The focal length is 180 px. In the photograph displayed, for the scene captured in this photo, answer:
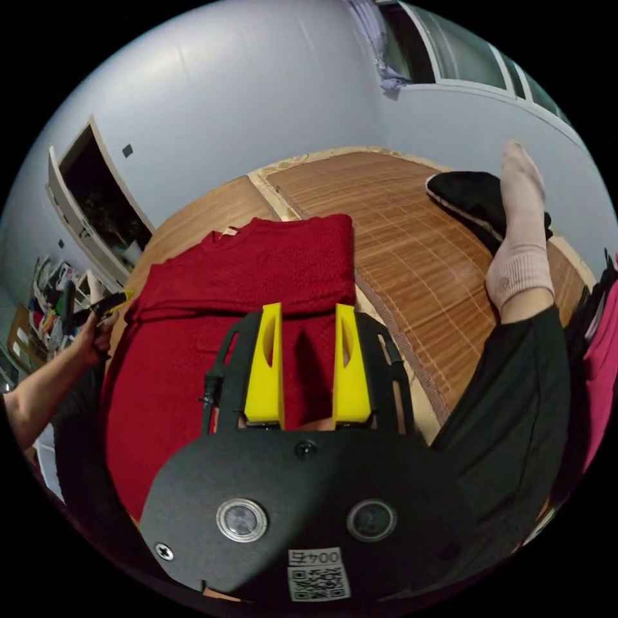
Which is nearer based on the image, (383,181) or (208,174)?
(383,181)

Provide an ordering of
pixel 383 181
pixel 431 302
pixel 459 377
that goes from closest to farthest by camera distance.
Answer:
pixel 459 377, pixel 431 302, pixel 383 181

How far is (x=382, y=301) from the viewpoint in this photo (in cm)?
22.3

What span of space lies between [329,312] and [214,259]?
0.295 m

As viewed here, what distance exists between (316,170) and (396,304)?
782 mm

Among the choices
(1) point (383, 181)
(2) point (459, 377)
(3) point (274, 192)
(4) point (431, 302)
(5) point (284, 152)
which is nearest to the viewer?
(2) point (459, 377)

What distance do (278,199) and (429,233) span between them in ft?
1.547

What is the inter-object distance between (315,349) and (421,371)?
0.401 ft

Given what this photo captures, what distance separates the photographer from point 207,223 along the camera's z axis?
588 mm

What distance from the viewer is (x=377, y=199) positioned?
1.282ft

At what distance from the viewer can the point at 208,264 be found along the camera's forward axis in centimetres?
34.1

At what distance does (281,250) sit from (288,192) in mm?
407

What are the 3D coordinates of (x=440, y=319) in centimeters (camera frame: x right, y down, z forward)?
(16.8, 0.9, 19.5)

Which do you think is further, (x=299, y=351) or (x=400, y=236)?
(x=400, y=236)

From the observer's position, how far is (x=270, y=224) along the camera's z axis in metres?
0.379

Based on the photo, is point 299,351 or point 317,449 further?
point 299,351

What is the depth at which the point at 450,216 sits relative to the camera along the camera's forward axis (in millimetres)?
305

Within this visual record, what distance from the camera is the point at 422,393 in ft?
0.513

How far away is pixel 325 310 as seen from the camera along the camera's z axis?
21.7 cm

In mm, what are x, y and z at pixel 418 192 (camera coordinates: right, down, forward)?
(309, -347, 392)

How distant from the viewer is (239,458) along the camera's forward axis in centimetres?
4.1

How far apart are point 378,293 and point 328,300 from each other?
0.073m

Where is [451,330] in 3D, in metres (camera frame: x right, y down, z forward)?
(0.179, 0.022, 0.185)
